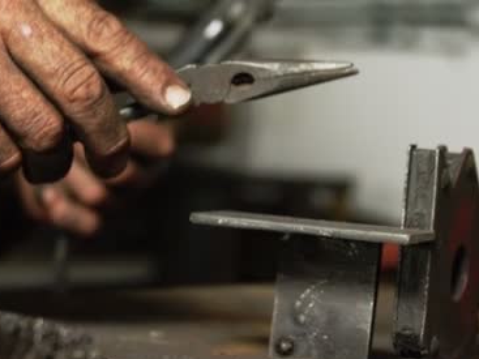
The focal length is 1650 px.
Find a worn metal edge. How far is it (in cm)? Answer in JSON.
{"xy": [312, 226], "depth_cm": 84.7}
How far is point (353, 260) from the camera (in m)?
0.88
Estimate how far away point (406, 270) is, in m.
0.87
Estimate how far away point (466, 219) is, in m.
0.92
